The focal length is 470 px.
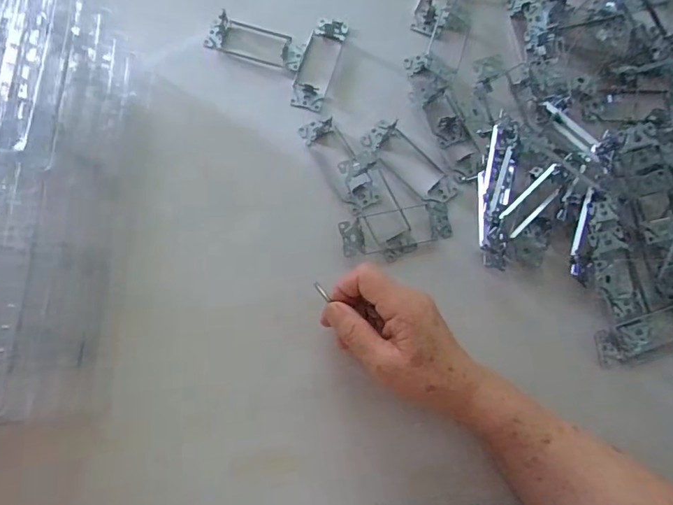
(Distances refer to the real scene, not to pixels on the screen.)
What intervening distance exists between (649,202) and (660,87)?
133 mm

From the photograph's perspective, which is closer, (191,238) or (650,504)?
(650,504)

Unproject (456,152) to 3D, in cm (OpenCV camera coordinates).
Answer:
(11.9, -9.9, 47.0)

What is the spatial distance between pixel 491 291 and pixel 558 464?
0.148 m

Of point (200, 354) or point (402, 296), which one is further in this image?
point (200, 354)

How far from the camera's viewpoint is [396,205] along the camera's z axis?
0.451 meters

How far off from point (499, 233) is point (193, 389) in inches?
12.23

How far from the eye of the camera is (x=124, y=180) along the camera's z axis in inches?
16.99

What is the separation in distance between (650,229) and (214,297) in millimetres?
409

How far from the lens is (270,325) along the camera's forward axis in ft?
1.475

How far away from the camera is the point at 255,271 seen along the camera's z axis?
1.499ft

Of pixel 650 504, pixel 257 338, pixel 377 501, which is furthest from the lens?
pixel 257 338

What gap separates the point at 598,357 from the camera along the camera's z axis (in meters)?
0.426

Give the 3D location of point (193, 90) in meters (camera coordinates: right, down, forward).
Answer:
(-0.147, -0.166, 0.482)

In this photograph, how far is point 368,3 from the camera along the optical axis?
506 millimetres

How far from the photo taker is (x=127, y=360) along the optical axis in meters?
0.422

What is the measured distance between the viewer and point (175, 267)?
0.447 m

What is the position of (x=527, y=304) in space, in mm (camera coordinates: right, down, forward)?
(176, 48, 436)

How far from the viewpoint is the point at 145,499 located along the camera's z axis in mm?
397

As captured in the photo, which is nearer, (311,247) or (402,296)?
(402,296)

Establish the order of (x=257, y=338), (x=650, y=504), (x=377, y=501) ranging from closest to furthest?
1. (x=650, y=504)
2. (x=377, y=501)
3. (x=257, y=338)

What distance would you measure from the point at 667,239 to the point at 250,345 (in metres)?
0.391

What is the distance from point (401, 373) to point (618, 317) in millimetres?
216
